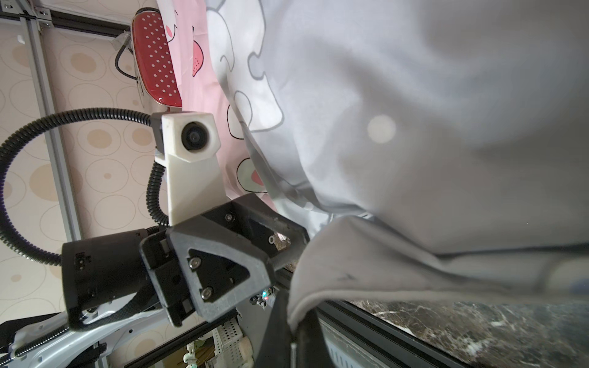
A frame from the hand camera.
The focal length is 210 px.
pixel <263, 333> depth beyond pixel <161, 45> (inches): 6
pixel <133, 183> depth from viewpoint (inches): 27
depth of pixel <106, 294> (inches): 7
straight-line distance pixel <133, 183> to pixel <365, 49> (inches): 33
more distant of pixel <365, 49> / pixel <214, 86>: pixel <214, 86>
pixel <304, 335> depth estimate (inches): 3
